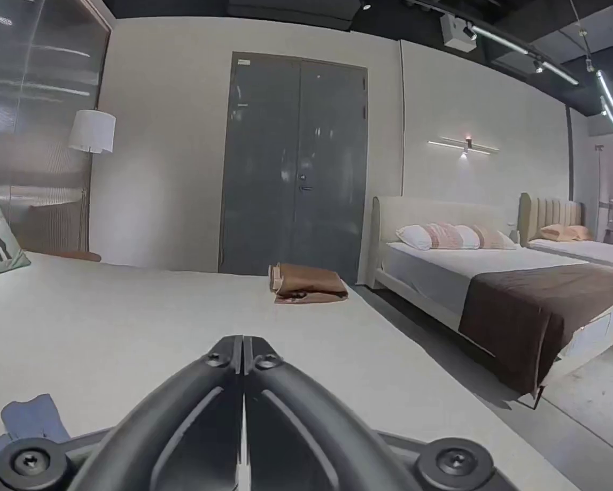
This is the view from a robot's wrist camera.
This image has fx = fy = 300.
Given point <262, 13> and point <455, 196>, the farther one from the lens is point <455, 196>.
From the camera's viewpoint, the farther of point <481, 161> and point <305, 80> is point <481, 161>.
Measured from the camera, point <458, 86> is 10.4 ft away.
